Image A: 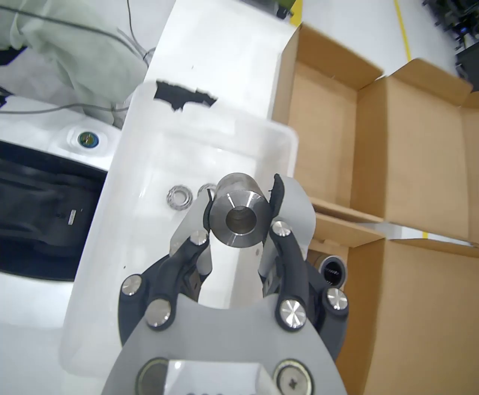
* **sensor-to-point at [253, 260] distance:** 24.4 centimeters
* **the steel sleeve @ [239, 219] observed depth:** 11.2 centimeters
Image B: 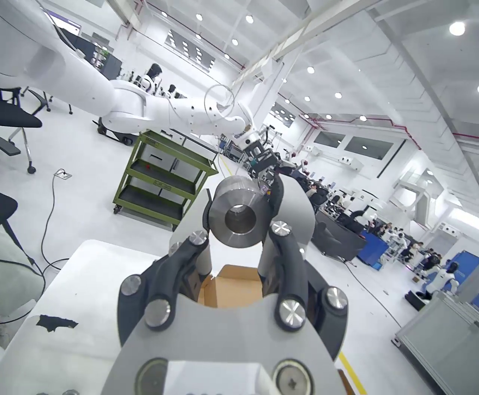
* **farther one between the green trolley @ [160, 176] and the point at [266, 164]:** the green trolley @ [160, 176]
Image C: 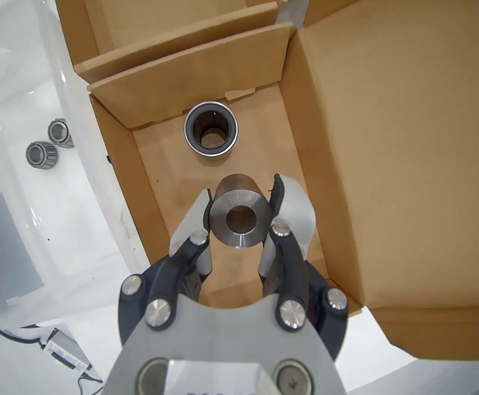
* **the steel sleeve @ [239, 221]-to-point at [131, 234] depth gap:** 5.7 centimeters
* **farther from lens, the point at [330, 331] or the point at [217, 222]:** the point at [217, 222]
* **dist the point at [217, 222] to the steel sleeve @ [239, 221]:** 1.5 centimeters
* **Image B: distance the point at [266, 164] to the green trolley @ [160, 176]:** 142.5 centimeters
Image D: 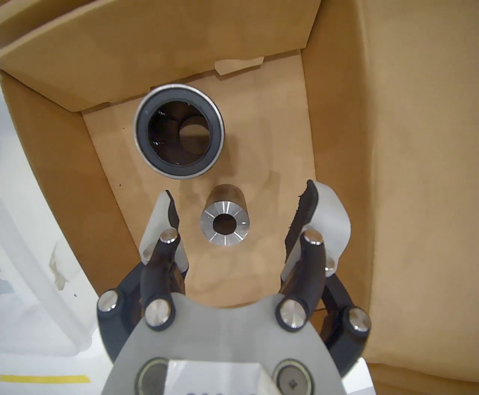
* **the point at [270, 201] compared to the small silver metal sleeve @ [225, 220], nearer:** the small silver metal sleeve @ [225, 220]
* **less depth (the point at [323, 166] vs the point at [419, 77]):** the point at [419, 77]
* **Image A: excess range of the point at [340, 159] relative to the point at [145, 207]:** 9.8 centimeters
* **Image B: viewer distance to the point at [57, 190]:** 150.0 centimeters
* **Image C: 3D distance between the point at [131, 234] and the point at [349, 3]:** 28.5 centimeters
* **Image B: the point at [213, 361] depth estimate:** 4.7 centimeters
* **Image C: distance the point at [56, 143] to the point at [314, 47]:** 32.0 centimeters
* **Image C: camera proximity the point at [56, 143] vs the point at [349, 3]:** the point at [349, 3]
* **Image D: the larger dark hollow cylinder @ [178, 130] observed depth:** 15.8 centimeters
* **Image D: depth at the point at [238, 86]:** 15.1 centimeters
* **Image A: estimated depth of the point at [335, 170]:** 35.3 centimeters
